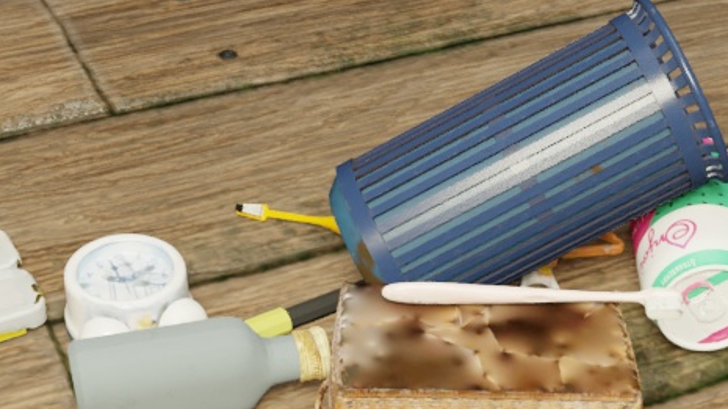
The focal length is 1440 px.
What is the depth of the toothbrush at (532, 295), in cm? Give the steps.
Edge pixels: (381, 293), (684, 305)
Physical span across the line of sight ≈ 18.1 cm
Span in the image = √((684 - 381)² + (305 - 293)²) = 303 px
Distance = focal length × physical span / span in the image = 1440 × 18.1 / 303 = 86.0 cm
